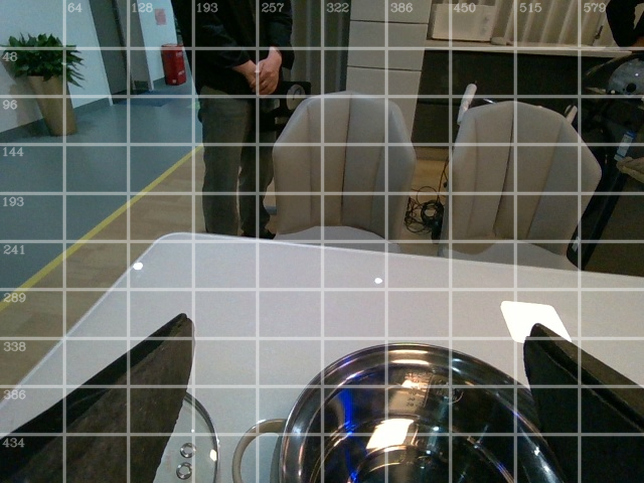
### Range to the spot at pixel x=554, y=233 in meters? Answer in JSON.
{"answer_m": 1.37}

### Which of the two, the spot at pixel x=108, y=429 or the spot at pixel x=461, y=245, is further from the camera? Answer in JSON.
{"answer": "spot at pixel x=461, y=245"}

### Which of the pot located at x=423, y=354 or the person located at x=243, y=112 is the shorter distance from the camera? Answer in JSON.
{"answer": "pot"}

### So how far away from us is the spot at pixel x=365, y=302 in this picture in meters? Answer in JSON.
{"answer_m": 0.68}

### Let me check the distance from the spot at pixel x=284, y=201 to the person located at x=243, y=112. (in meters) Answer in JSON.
{"answer_m": 0.47}

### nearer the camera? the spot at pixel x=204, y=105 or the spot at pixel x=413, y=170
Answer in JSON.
{"answer": "spot at pixel x=413, y=170"}

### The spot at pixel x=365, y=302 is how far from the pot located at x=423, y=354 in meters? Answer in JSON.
{"answer_m": 0.29}

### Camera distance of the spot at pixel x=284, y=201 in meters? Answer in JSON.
{"answer_m": 1.42}

